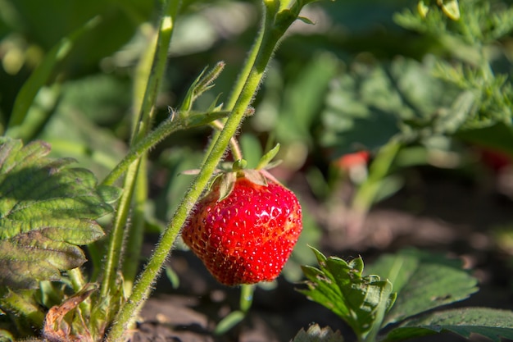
Relative to the camera, the strawberry leaf near (x=423, y=281) sits at a depth of 33.2 cm.
As far as I can tell, point (x=87, y=196) is 27.8 cm from the camera.
From the plant stalk near (x=375, y=176) to the green stem near (x=239, y=81) it is 17.6 cm.
The distance between the lens and the strawberry calyx near (x=242, y=171) is 28.2 cm.
The distance from the camera to the plant stalk near (x=375, y=176) is 45.3 cm.
Checking the green leaf near (x=389, y=106) against the green stem near (x=239, y=81), the one with less depth is the green stem.
The distance between the lens and the ripe red strawberry near (x=244, y=229) is 27.8 cm.
